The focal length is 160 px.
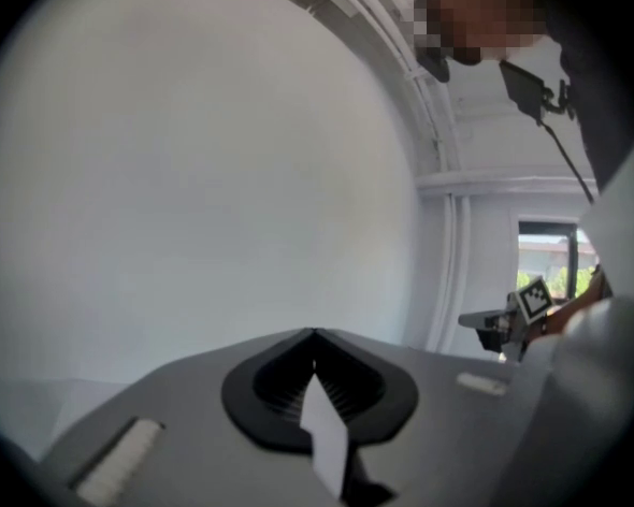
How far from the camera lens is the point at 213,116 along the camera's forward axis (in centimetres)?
27.2

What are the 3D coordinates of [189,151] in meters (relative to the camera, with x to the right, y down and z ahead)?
(-0.265, -0.216, 0.252)

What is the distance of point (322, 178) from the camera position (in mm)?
543

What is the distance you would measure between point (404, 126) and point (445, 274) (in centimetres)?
149.7

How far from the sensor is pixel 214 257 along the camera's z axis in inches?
12.30

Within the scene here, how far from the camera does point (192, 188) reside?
0.269m

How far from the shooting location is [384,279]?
3.233ft

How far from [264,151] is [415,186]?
1.620 m

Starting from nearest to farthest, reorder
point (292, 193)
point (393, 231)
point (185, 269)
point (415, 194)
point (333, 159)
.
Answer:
point (185, 269), point (292, 193), point (333, 159), point (393, 231), point (415, 194)

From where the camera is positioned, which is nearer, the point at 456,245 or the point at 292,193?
the point at 292,193

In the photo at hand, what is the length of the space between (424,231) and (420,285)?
63.3cm

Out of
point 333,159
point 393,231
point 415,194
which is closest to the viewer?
point 333,159

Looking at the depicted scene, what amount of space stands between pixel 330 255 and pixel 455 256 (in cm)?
148.5

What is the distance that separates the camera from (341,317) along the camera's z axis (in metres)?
0.666

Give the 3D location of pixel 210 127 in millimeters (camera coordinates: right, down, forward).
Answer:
(-241, -292, 272)

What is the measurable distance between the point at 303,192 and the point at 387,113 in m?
1.166

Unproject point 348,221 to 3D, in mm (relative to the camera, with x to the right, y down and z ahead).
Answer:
(132, -132, 664)

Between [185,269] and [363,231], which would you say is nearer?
[185,269]

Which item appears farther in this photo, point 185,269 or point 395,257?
point 395,257

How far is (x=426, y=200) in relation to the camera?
168.6cm

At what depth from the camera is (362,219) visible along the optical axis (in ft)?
2.447

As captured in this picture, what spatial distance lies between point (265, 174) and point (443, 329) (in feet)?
6.483

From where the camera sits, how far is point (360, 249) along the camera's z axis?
743 millimetres
